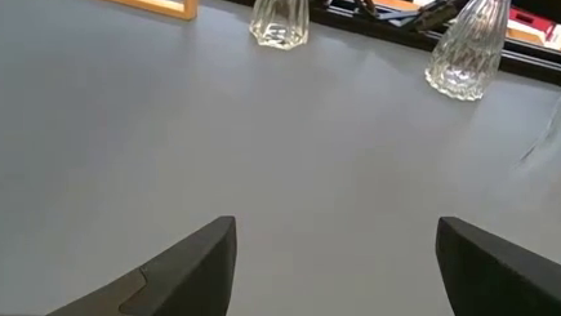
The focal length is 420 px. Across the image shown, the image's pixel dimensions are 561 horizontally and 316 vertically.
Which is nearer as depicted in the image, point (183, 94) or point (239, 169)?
point (239, 169)

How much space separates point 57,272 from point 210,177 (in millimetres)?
108

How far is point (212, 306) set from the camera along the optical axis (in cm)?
8.6

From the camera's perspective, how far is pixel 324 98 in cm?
39.0

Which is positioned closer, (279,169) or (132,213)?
(132,213)

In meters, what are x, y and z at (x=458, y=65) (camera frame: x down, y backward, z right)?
(-0.095, -0.418, 0.182)

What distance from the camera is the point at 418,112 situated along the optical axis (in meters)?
0.40

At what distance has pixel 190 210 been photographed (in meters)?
0.26

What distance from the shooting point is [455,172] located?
1.097 feet

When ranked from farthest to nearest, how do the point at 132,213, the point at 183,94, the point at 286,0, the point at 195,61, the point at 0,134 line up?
the point at 286,0 > the point at 195,61 > the point at 183,94 > the point at 0,134 > the point at 132,213

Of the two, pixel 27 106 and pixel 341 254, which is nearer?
pixel 341 254

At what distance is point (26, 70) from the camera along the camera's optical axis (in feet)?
1.16

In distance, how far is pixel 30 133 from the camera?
297mm

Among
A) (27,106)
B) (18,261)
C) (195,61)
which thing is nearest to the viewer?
(18,261)

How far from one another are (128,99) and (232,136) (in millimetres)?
93

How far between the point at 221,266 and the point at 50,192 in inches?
8.32

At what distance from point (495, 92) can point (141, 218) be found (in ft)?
1.30

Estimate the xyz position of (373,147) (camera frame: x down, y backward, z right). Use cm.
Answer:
(-0.8, -34.3, 7.7)

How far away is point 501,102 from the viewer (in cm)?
43.7

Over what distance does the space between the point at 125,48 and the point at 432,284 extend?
0.34 meters

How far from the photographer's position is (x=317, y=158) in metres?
0.32

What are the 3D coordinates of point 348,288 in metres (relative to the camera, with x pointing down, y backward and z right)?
(0.074, -0.237, 0.039)

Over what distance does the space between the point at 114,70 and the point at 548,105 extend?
0.45 meters
